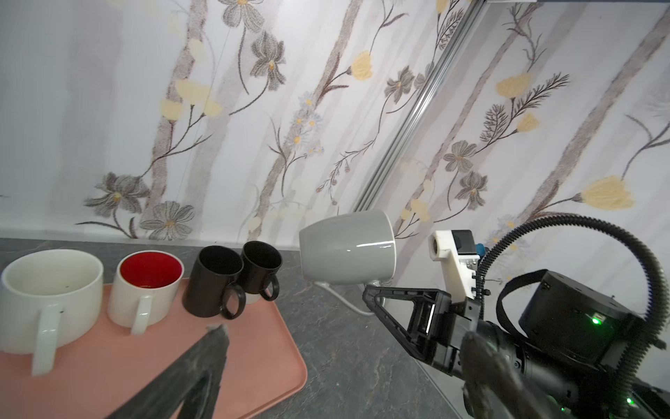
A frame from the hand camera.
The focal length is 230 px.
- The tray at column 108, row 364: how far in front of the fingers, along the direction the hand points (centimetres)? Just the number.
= 13.3
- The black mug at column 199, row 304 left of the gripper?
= Yes
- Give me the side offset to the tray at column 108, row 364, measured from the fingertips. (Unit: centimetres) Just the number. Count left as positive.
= 31.1
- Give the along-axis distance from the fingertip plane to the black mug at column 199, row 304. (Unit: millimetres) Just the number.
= 242
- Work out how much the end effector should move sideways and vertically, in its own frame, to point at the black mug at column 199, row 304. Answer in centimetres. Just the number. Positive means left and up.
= (25.4, -24.5)
